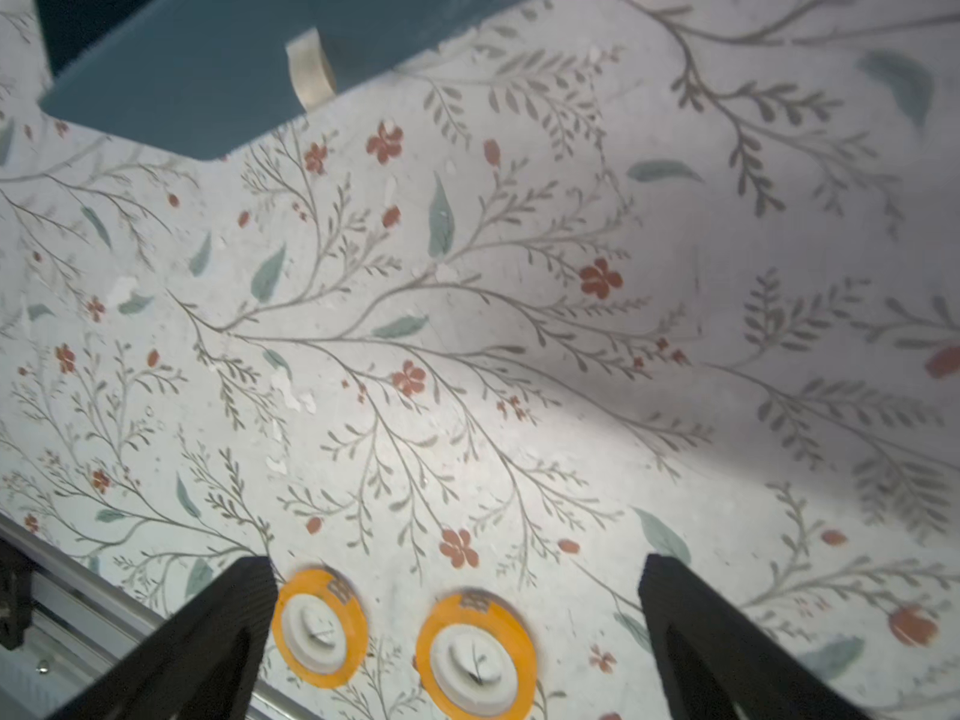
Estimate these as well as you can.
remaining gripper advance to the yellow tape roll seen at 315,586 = 0.070 meters
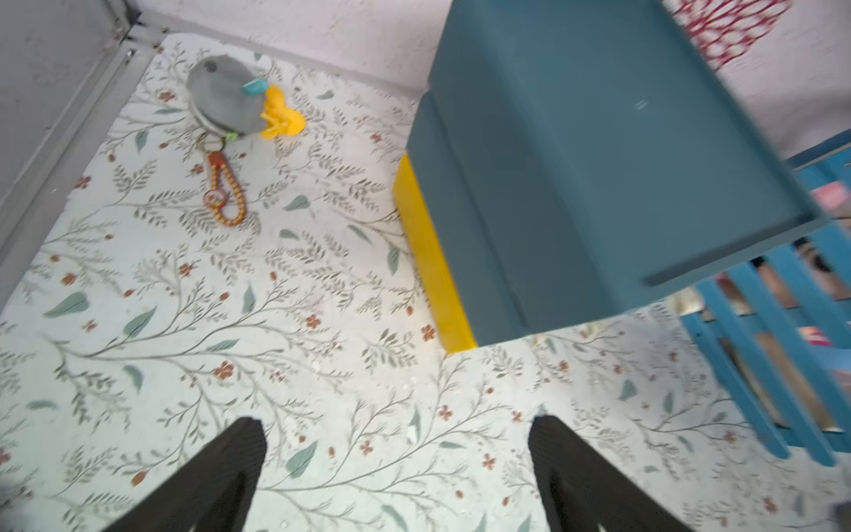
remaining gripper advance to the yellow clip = 0.351 meters
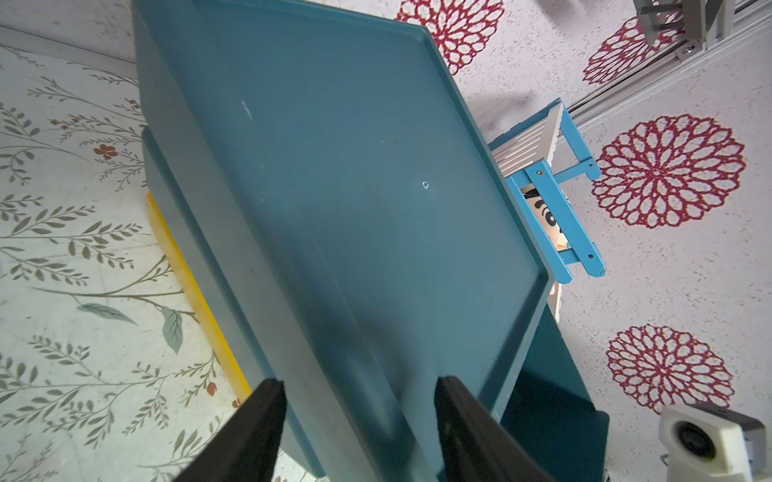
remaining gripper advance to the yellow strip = 0.127 meters
